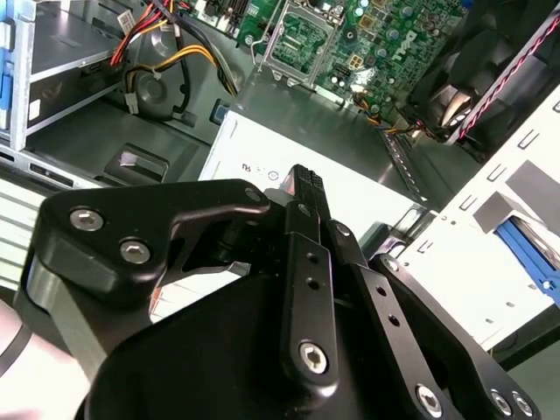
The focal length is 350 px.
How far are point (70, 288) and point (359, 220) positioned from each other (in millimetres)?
187

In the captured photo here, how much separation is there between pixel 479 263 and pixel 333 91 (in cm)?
30.4

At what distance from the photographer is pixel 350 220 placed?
23.0 cm

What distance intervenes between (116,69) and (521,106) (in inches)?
11.98

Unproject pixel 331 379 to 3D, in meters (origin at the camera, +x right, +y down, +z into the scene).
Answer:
(0.009, 0.030, 0.061)

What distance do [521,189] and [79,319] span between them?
0.381 meters

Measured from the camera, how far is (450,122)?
224 millimetres

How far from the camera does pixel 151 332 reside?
6.3 cm

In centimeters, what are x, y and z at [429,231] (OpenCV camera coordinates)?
(9.3, 1.4, 21.3)

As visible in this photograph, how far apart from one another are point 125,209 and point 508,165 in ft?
0.635

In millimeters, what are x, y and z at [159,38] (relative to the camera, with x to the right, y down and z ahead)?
(-109, -155, 315)

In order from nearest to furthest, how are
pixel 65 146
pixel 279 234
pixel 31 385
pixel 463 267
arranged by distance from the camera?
1. pixel 279 234
2. pixel 65 146
3. pixel 31 385
4. pixel 463 267

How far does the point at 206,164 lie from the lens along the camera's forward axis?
0.214 metres

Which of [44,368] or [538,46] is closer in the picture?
[538,46]

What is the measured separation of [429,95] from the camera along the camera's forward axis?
0.252 meters

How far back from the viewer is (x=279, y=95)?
26.4cm

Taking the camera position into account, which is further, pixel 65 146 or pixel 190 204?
pixel 65 146

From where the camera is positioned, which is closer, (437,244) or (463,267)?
(437,244)

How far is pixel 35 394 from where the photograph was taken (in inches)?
15.16

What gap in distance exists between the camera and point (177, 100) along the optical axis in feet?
1.129

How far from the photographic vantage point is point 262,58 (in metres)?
0.284

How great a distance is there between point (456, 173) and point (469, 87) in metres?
0.055

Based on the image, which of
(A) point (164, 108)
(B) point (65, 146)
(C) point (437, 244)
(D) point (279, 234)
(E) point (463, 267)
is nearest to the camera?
(D) point (279, 234)
